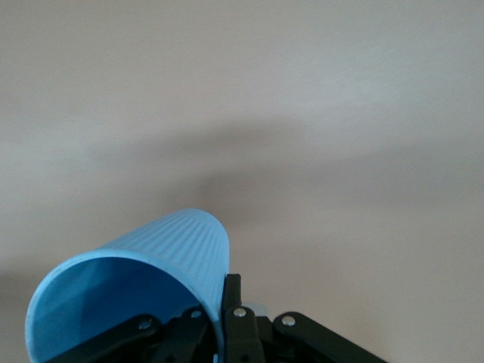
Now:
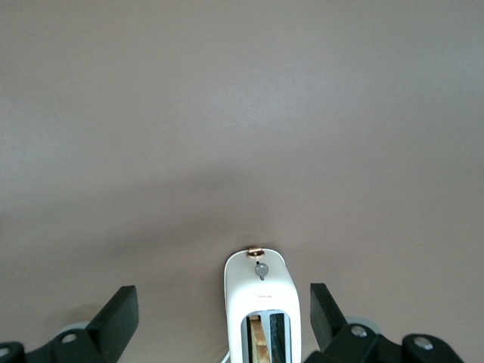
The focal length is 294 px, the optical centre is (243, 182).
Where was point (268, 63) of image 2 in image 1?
[400, 88]
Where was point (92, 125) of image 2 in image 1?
[113, 185]
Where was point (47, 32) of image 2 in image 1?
[47, 47]
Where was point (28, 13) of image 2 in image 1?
[20, 19]
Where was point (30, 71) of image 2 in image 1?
[29, 106]
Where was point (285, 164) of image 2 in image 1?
[413, 256]
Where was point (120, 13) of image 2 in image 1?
[151, 12]
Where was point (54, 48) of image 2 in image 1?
[57, 72]
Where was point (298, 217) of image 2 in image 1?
[425, 336]
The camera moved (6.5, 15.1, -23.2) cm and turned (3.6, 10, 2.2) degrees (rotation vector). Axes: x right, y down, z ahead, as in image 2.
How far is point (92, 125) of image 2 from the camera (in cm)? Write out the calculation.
In image 1: (113, 185)
Lens distortion: small
With the camera's turn undone = (113, 185) rotated by (-3.6, -10, -2.2) degrees = (46, 211)
Disparity in y = 211 − 125 = 86 px
Pixels from centre = 211 − 182 = 29 px
Depth = (focal length × move down − pixels from centre × move ahead) ÷ disparity = (294 × 15.1 − 29 × (-23.2)) ÷ 86 = (4439.4 − (-672.8)) ÷ 86 = 5112.2 ÷ 86 = 59.4 cm
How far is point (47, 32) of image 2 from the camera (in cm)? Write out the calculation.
In image 1: (47, 47)
Lens distortion: small
With the camera's turn undone = (47, 47) rotated by (-3.6, -10, -2.2) degrees = (-36, 60)
Disparity in x = -36 − 47 = -83 px
Pixels from centre = -36 − 243 = -279 px
Depth = (focal length × move right − pixels from centre × move ahead) ÷ disparity = (294 × 6.5 − (-279) × (-23.2)) ÷ (-83) = (1911 − 6472.8) ÷ (-83) = -4561.8 ÷ (-83) = 55.0 cm
